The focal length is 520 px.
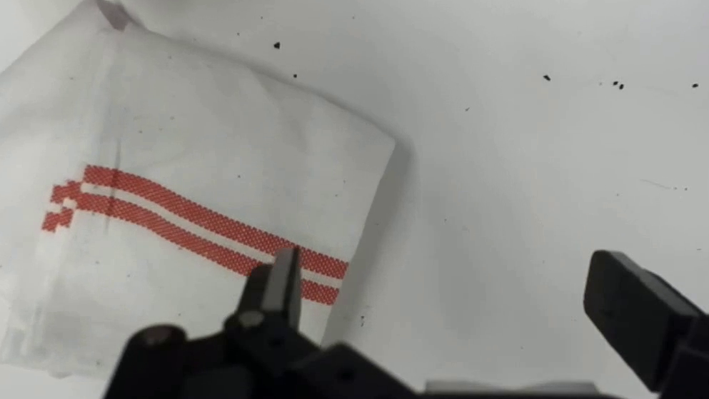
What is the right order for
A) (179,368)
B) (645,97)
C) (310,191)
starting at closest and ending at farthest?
(179,368) < (310,191) < (645,97)

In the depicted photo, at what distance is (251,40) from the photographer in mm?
282

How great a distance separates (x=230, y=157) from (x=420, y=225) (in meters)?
0.117

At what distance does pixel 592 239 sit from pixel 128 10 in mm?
291

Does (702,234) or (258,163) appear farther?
(702,234)

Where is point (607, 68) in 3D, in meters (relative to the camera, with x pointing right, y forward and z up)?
(0.140, 0.295, 0.072)

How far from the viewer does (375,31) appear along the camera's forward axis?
0.285 metres

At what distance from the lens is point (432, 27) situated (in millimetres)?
286

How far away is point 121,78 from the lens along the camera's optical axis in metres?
0.252

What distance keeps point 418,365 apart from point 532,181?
0.428ft

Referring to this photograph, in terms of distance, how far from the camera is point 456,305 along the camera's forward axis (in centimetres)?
31.7

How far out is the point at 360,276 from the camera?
0.311 m

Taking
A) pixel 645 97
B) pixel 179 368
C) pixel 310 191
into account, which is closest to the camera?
pixel 179 368

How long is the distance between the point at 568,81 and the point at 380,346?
188 millimetres

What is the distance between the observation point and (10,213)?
0.270 m

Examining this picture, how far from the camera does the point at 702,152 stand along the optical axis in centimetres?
30.7

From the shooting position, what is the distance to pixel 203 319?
0.875 feet

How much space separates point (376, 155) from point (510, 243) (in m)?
0.107

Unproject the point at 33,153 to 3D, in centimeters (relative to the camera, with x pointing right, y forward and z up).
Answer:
(-16.5, 26.6, 2.3)

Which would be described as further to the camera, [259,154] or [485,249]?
[485,249]

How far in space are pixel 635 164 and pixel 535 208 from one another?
0.203 ft

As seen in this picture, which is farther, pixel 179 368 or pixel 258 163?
pixel 258 163

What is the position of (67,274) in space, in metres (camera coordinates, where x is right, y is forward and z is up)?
(-0.146, 0.264, -0.038)
